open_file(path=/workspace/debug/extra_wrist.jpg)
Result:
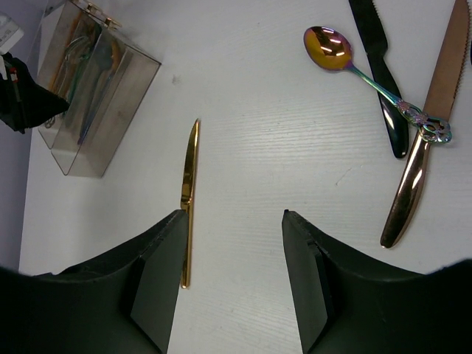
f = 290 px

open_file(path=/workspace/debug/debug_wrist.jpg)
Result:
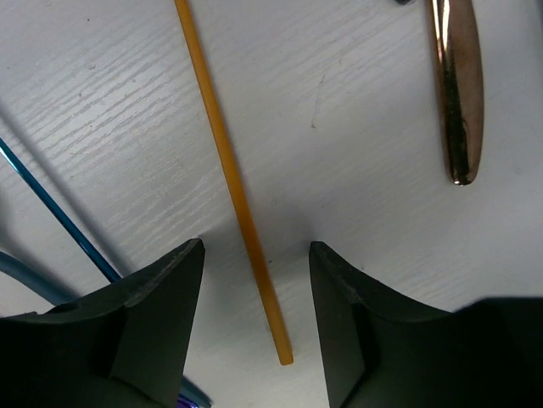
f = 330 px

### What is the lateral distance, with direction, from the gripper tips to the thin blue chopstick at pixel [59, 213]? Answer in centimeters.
8.2 centimeters to the left

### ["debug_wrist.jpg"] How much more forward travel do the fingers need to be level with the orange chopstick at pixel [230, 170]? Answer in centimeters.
1.8 centimeters

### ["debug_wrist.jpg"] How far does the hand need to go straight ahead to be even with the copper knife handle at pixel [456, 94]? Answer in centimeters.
3.4 centimeters

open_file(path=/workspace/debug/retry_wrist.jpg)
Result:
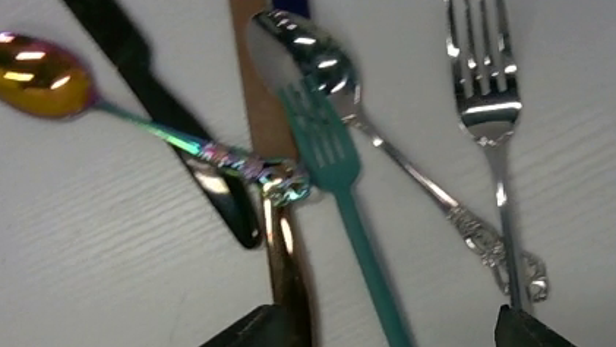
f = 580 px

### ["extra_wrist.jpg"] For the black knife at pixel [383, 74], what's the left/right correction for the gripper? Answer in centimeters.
13.2 centimeters to the right

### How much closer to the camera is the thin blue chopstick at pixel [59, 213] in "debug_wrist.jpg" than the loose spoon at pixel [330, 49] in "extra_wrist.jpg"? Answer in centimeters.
13.7 centimeters

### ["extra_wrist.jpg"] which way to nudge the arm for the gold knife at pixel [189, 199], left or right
Left

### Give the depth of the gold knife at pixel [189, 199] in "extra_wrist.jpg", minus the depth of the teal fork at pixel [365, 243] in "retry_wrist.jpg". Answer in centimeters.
13.6 centimeters

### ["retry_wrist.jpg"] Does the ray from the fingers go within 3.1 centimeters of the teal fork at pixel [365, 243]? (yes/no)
No

